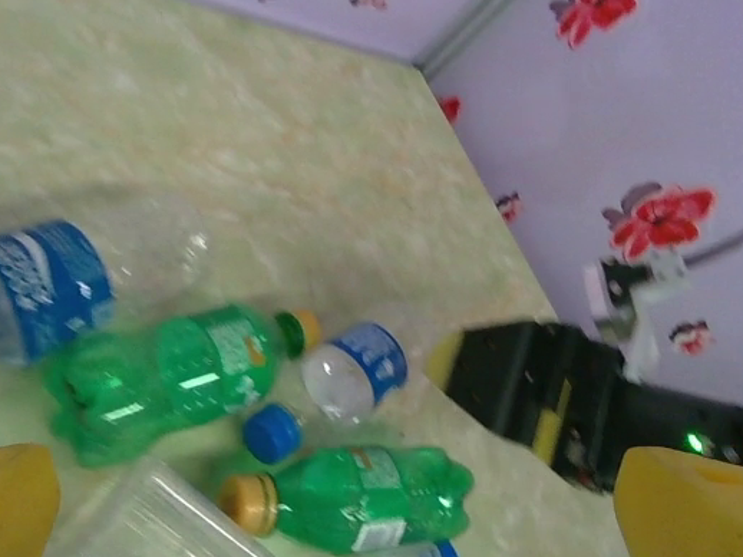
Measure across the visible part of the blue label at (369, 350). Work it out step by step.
Real size ~ 4.9 cm
Edges: (352, 328), (398, 387)
Apparent size = sqrt((398 - 352)**2 + (387 - 328)**2) = 75 px
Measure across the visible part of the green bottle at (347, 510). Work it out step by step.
Real size ~ 5.3 cm
Edges: (344, 448), (349, 552)
Apparent size = sqrt((349 - 344)**2 + (552 - 448)**2) = 104 px
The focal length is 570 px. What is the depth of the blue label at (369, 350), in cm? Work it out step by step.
Distance from the camera = focal length * real size / apparent size = 570 * 4.9 / 75 = 37.2 cm
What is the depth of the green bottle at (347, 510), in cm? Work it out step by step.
Distance from the camera = focal length * real size / apparent size = 570 * 5.3 / 104 = 29.0 cm
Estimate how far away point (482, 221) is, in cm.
67.7
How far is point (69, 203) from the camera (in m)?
0.348
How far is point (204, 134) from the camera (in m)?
0.455
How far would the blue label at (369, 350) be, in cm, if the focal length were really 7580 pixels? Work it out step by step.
Distance from the camera = focal length * real size / apparent size = 7580 * 4.9 / 75 = 495.2 cm
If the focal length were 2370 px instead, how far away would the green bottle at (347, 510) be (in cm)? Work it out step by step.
Distance from the camera = focal length * real size / apparent size = 2370 * 5.3 / 104 = 120.8 cm
